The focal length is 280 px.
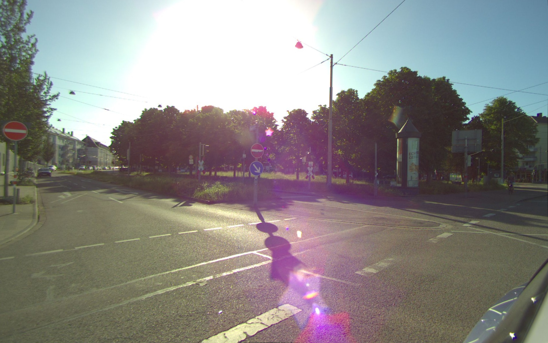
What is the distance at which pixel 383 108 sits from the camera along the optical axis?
30451 millimetres

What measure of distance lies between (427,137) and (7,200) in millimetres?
37768

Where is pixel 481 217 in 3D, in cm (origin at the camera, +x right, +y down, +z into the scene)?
(729, 162, 975)

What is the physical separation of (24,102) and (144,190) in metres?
8.68

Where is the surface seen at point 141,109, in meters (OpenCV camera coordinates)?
(-25.79, -11.28, 56.88)

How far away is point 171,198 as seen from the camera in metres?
14.4

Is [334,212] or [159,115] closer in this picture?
[334,212]

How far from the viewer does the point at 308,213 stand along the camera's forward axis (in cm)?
1034

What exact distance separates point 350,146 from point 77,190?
2393 centimetres

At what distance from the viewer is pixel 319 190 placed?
22.0 meters

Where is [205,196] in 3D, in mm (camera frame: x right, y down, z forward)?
(-3138, 1329, 13802)

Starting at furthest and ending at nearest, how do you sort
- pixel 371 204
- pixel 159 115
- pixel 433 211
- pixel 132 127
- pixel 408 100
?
pixel 132 127 → pixel 159 115 → pixel 408 100 → pixel 371 204 → pixel 433 211

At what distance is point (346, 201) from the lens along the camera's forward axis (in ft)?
48.1

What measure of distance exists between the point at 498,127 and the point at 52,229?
62885 millimetres

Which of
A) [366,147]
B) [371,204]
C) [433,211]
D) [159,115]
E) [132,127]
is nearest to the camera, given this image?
[433,211]

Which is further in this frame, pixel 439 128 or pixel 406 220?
pixel 439 128

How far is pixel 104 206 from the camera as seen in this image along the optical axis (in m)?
11.4

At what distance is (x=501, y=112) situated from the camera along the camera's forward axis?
50498 mm

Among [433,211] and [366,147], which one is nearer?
[433,211]

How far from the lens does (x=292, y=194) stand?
18878 mm

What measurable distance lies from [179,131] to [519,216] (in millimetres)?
40539

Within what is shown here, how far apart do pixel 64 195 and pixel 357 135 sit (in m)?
30.1

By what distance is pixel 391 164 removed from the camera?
30.8m
